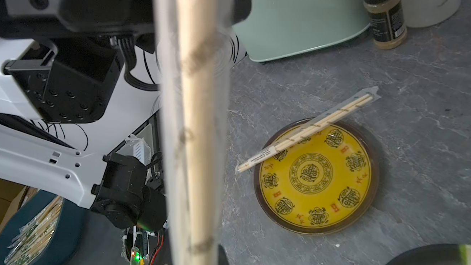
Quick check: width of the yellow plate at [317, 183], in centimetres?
That'd be about 13.9 cm.
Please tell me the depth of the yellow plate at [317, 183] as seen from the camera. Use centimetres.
Approximately 30.6 cm.
